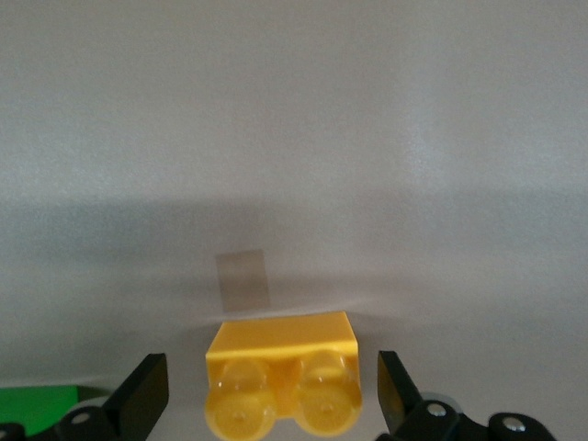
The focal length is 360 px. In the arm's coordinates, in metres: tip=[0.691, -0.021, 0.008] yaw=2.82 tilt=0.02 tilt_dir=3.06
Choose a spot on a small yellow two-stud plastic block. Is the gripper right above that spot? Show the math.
Small yellow two-stud plastic block: at (286, 380)
Where the gripper would land: (274, 359)
Error right in the image ≈ 0.005 m
Error up in the image ≈ 0.002 m
Image right, in the arm's axes = (cos(yaw), sin(yaw)) = (cos(2.82), sin(2.82)) = (-0.949, 0.316)
Image up, in the arm's axes = (-sin(yaw), cos(yaw)) = (-0.316, -0.949)
Move = error right × image right + error up × image up = 0.005 × (-0.949, 0.316) + 0.002 × (-0.316, -0.949) = (-0.005, 0.000) m
Target = tip + move = (0.691, -0.021) + (-0.005, 0.000) = (0.686, -0.021) m
Length of the move = √((-0.005)² + 0.000²) = 0.005 m
Lined up (within 0.02 m)? 0.005 < 0.02, so yes
